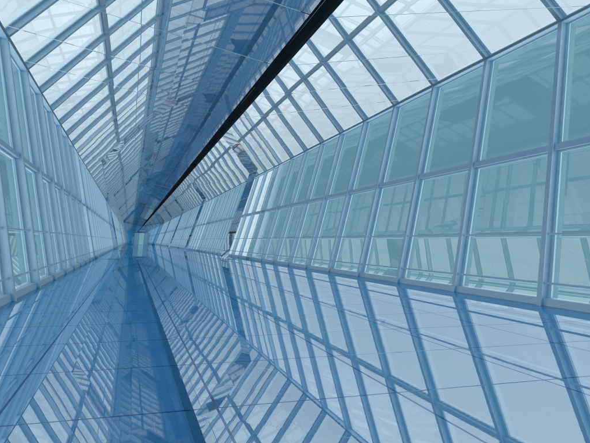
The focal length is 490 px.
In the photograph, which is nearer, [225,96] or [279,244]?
[225,96]

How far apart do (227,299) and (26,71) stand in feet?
24.6

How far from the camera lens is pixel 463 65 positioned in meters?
10.1

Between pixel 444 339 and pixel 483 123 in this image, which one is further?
pixel 483 123

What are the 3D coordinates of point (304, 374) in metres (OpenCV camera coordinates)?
(0.06, 0.91, 3.54)

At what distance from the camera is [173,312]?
630cm

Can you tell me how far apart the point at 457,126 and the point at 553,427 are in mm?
44195

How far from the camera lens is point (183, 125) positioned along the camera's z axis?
13.1 metres

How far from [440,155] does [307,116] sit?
31.3 m

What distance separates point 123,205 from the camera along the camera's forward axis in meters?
52.0

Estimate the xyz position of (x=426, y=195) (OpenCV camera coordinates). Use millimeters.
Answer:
(10274, -2047, 39703)

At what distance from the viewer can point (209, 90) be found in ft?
31.9

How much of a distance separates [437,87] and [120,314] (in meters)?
8.91

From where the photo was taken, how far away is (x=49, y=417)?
269 cm

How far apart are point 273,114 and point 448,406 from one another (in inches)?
379

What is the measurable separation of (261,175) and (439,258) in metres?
19.6

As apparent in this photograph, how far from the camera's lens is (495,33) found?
800 centimetres

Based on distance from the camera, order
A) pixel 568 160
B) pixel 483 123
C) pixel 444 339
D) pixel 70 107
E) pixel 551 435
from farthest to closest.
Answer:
1. pixel 568 160
2. pixel 70 107
3. pixel 483 123
4. pixel 444 339
5. pixel 551 435

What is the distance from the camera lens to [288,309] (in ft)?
22.0

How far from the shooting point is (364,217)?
117 ft

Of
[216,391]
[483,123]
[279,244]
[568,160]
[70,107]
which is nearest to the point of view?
[216,391]

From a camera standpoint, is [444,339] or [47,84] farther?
[47,84]

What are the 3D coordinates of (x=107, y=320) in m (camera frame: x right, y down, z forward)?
(-1.96, 0.97, 5.67)
